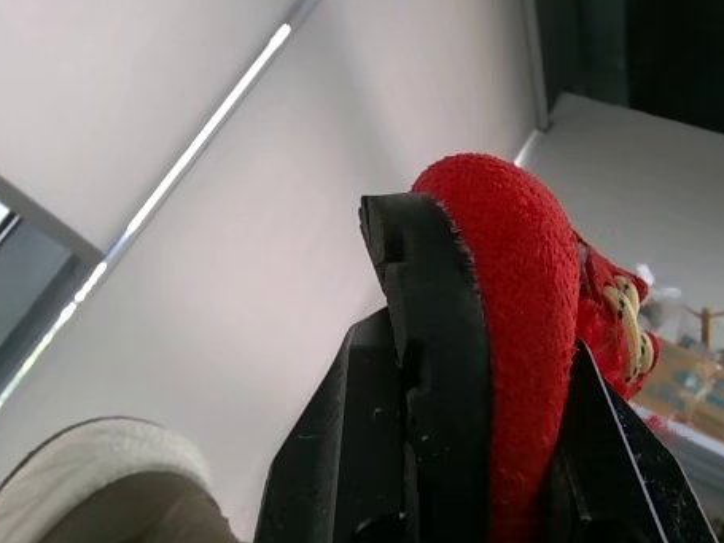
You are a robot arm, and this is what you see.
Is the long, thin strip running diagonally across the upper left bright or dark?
Much of the strip is bright white, as if lit.
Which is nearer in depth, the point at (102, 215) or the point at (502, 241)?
the point at (502, 241)
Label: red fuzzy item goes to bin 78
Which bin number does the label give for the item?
Bin 78
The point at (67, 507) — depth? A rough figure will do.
roughly 9 inches
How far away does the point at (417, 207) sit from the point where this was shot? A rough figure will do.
roughly 3 inches
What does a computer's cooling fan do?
It moves air over or away from hot parts so that they don't overheat.
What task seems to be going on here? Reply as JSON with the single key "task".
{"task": "handling a soft red item with a black gripper"}
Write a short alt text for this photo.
A tilted close-up of a fuzzy red item against black gripper parts, with a pale wall or ceiling behind.
